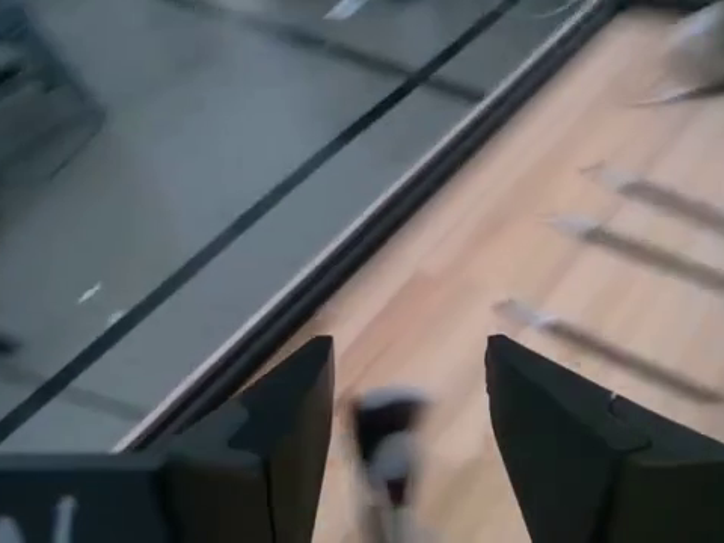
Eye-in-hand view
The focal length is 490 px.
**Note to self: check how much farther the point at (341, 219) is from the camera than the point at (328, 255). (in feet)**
Roughly 4.3 feet

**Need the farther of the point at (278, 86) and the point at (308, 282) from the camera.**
The point at (278, 86)

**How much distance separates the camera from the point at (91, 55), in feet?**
Roughly 9.3 feet

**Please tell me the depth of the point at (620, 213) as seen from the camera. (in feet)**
Roughly 1.2 feet

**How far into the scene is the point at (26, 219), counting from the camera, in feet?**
Roughly 6.7 feet

